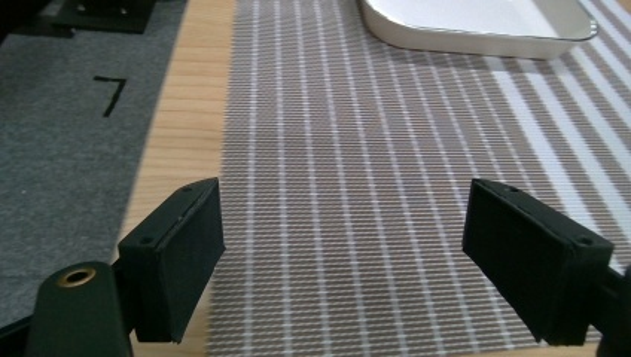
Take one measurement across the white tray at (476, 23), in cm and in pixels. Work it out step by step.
Physical size: about 14.3 cm
Opposite edges: (369, 29), (597, 29)
Size in the image = 597 - 369 = 228 px
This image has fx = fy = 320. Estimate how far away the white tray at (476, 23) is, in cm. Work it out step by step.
Depth = focal length * physical size / size in the image = 320 * 14.3 / 228 = 20.1 cm
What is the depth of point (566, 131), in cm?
17.4
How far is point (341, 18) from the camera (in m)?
0.202
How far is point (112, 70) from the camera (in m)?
1.063
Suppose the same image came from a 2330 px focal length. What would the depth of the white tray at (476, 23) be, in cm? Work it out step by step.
Depth = focal length * physical size / size in the image = 2330 * 14.3 / 228 = 146.1 cm
